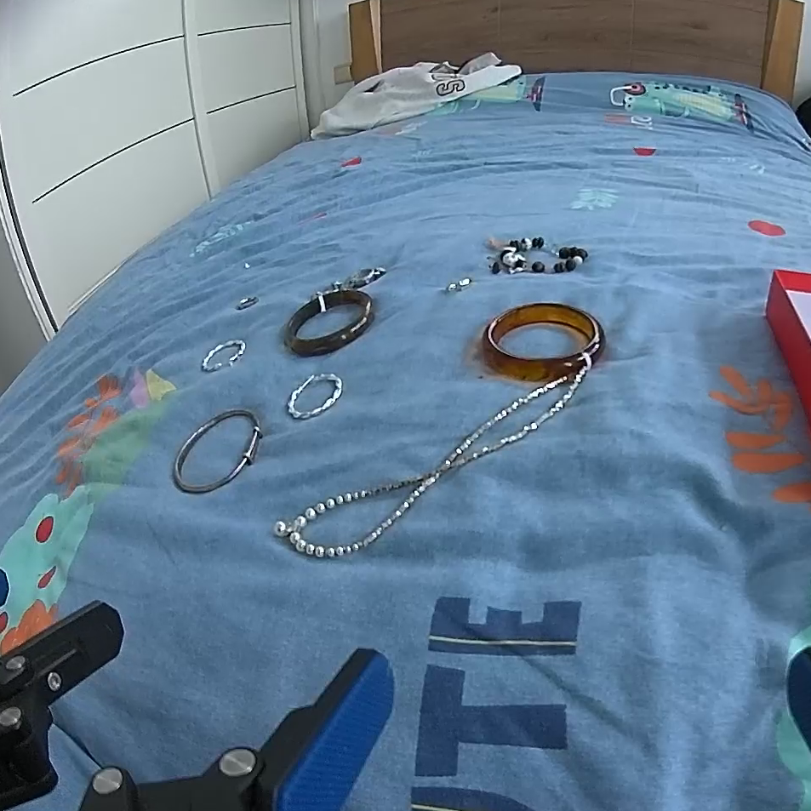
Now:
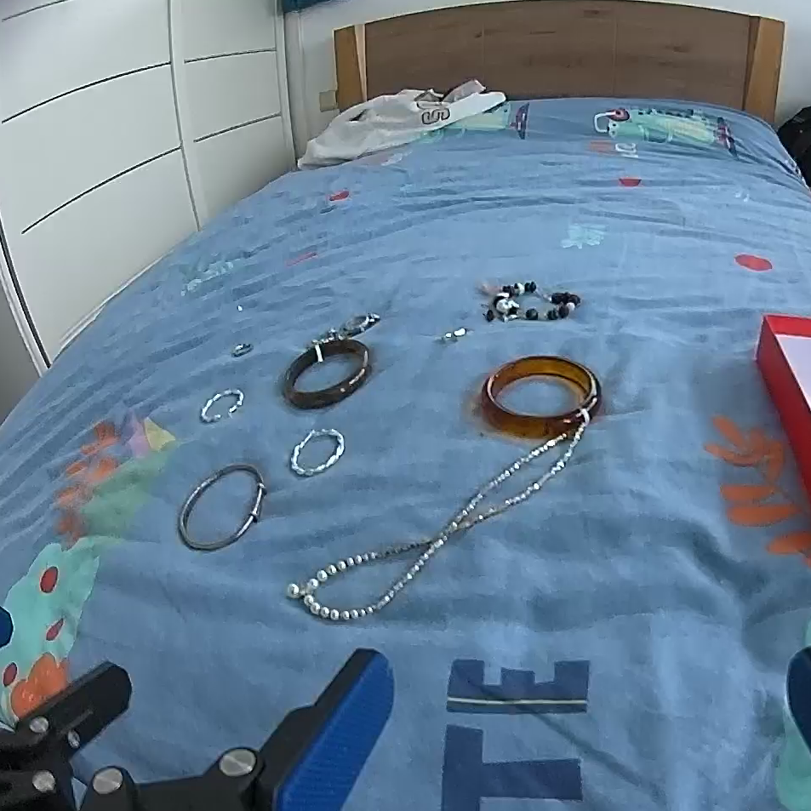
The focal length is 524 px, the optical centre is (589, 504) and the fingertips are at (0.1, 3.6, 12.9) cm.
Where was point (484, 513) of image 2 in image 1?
[478, 451]
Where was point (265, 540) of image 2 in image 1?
[257, 481]
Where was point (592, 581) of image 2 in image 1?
[587, 521]
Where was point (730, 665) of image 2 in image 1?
[731, 614]
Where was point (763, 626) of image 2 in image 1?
[766, 576]
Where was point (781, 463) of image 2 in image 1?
[789, 413]
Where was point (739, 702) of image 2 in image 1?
[739, 651]
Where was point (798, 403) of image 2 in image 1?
[808, 355]
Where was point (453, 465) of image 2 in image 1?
[450, 406]
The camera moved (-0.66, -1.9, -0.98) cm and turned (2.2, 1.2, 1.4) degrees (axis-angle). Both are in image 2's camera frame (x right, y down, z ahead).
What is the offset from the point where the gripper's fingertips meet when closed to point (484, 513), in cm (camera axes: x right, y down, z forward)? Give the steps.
Match in image 1: (478, 451)
Lens distortion: small
Without the rotation = (478, 451) rotated by (-2.2, -1.2, -1.4) degrees = (466, 474)
Parallax in y = 474 - 513 = -39 px
Pixels from centre = 474 - 504 = -30 px
Depth = (focal length × move down - pixels from centre × move ahead) / parallax = (524 × (-1.9) - (-30) × (-0.98)) / (-39) = (-995.6 - 29.4) / (-39) = -1025 / (-39) = 26.3 cm
Right of the camera = (x - centre x) × depth / focal length = (484 - 589) × 26.3 / 524 = -5.3 cm
Down from the camera = (y - centre y) × depth / focal length = (513 - 504) × 26.3 / 524 = 0.5 cm
From the fingertips = (right, down, depth) - fingertips = (-5.3, 0.5, 26.3) - (0.1, 3.6, 12.9) = (-5.4, -3.1, 13.4) cm
If I closed now, would that point be between the fingertips? no
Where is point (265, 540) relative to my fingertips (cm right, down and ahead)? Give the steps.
Match in image 1: (257, 481)
Lens distortion: too large to triangulate
Estimated depth ≈ 25.5 cm
Right of the camera ≈ -18.4 cm
Down from the camera ≈ 2.0 cm
From the fingertips = (right, down, depth) - fingertips = (-18.4, 2.0, 25.5) - (0.1, 3.6, 12.9) = (-18.5, -1.6, 12.6) cm
If I closed now, would that point be between the fingertips? no
